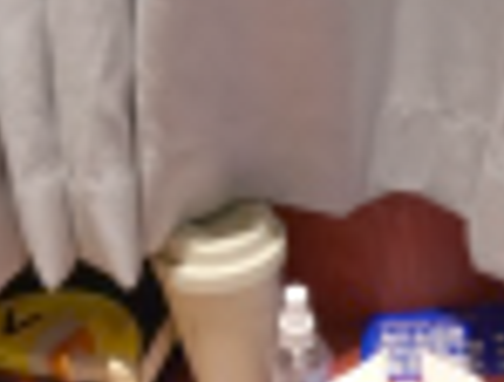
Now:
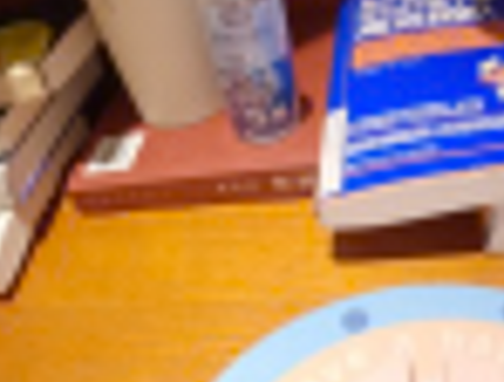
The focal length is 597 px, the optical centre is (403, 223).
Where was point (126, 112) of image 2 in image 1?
out of view
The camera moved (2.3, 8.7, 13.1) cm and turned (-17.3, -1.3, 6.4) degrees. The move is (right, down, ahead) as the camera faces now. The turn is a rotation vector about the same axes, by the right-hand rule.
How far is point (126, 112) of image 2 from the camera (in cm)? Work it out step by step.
Same point in image 1: out of view, so can't triangulate
Depth by eye ≈ 34.6 cm
